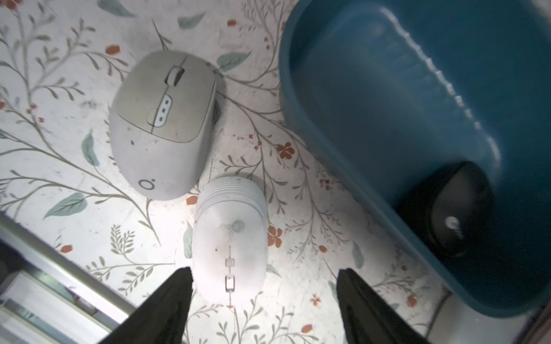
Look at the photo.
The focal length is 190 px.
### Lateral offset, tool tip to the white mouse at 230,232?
2.8 centimeters left

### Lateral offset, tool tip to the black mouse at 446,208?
14.7 centimeters right

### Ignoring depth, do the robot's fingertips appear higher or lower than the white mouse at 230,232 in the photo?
lower

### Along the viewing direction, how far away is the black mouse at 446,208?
roughly 15.9 centimeters

